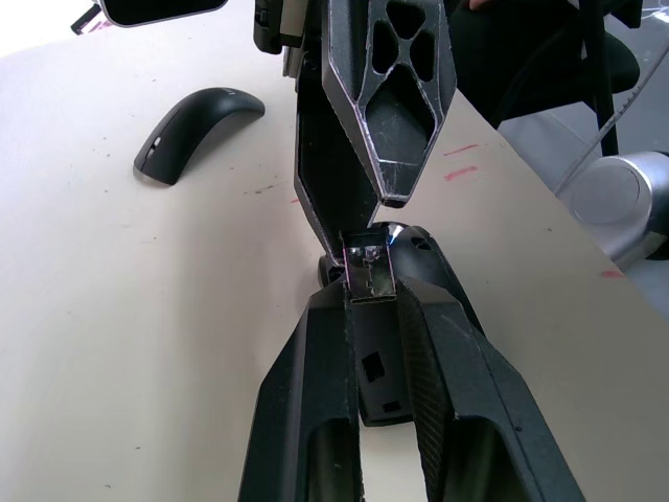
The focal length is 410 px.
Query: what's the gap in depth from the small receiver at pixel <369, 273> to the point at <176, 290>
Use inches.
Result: 5.1 inches
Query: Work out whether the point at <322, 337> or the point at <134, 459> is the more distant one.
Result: The point at <134, 459>
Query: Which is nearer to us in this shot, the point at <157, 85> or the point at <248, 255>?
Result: The point at <248, 255>
